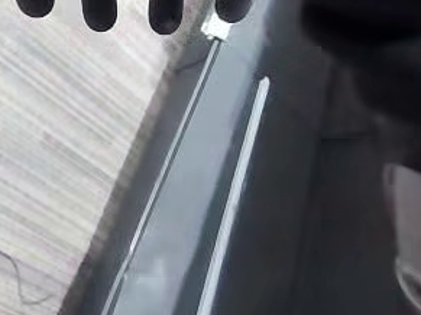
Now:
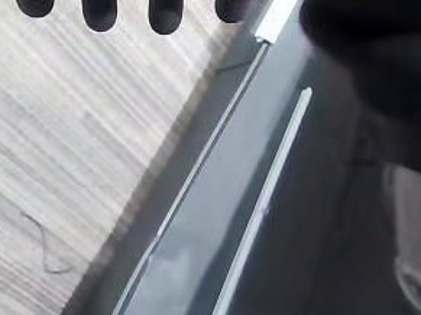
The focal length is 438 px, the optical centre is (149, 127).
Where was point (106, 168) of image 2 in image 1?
[73, 187]
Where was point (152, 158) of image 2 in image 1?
[120, 169]
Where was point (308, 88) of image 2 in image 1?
[265, 78]
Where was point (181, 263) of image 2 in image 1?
[158, 275]
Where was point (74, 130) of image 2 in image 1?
[35, 154]
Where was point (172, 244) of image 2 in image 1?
[147, 257]
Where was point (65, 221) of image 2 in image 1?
[38, 249]
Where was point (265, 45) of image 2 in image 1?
[216, 42]
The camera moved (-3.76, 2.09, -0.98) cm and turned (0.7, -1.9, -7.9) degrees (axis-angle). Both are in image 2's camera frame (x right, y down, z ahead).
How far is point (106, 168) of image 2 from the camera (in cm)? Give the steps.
In image 1: (73, 187)
Lens distortion: small
Without the rotation = (73, 187) rotated by (-0.7, 1.9, 7.9) degrees = (80, 182)
Disparity in x = 80 - 106 = -26 px
Pixels from centre = 80 - 149 = -69 px
Depth = (focal length · move right - pixels from centre · move ahead) / disparity = (438 · (-3.76) - (-69) · (-0.98)) / (-26) = (-1646.88 - 67.62) / (-26) = -1714.5 / (-26) = 65.9 cm
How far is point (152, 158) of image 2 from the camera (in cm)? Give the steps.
In image 1: (120, 169)
Lens distortion: small
Without the rotation = (120, 169) rotated by (-0.7, 1.9, 7.9) degrees = (129, 171)
Disparity in x = 129 - 152 = -23 px
Pixels from centre = 129 - 149 = -20 px
Depth = (focal length · move right - pixels from centre · move ahead) / disparity = (438 · (-3.76) - (-20) · (-0.98)) / (-23) = (-1646.88 - 19.6) / (-23) = -1666.48 / (-23) = 72.5 cm
